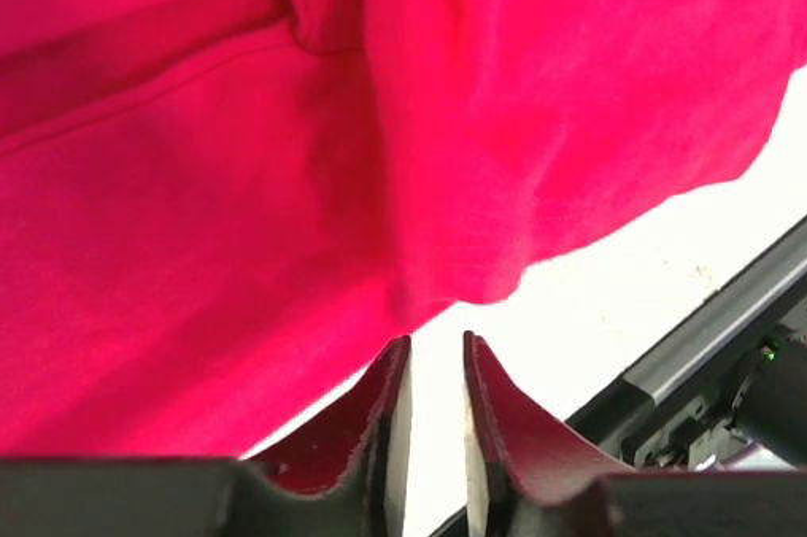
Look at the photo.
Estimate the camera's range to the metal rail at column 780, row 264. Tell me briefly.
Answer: Somewhere near 34.2 cm.
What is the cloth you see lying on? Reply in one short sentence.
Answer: The red cloth is lying on a white surface.
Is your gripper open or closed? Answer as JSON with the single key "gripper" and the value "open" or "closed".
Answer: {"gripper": "open"}
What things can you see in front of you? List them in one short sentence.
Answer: I can see a red cloth, a white surface, a grey and black metal rail, some dark equipment and my two gripper fingers.
